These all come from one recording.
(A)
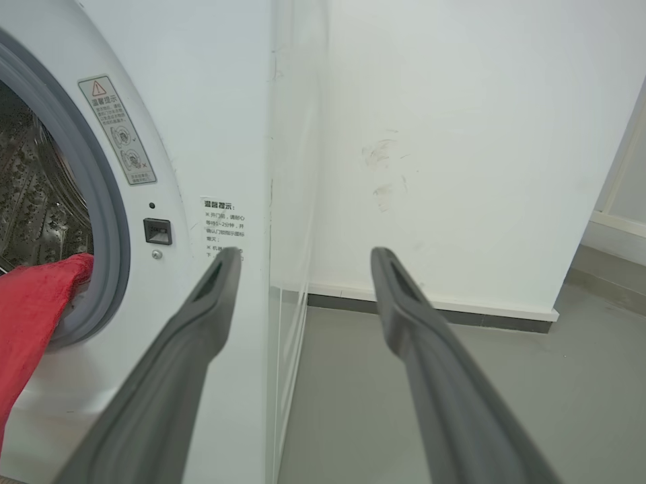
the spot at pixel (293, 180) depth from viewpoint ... 328 millimeters
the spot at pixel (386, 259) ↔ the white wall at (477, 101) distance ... 803 millimeters
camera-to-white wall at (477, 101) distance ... 763 millimeters
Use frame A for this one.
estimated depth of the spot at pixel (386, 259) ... 105 millimeters
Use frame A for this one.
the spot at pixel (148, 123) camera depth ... 232 millimeters
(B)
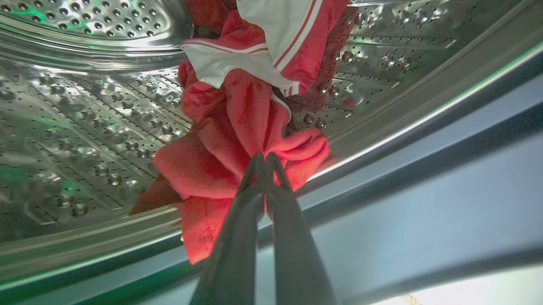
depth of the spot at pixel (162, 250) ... 135 millimeters
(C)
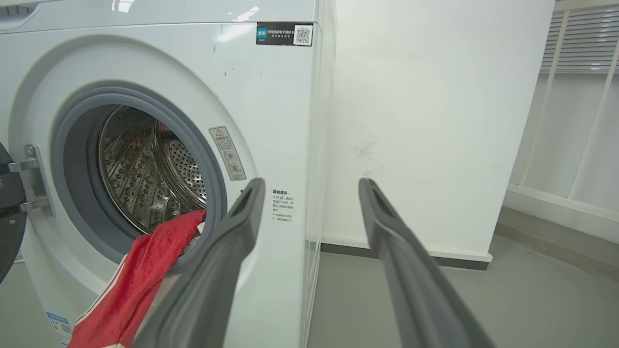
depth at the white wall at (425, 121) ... 857 millimeters
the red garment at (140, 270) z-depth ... 396 millimeters
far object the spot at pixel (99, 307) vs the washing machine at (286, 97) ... The spot at pixel (99, 307)
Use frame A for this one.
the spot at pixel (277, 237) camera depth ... 272 millimeters
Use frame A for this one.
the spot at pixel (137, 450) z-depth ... 52 millimeters
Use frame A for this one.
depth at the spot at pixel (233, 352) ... 293 millimeters
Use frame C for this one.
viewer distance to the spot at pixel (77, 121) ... 378 millimeters
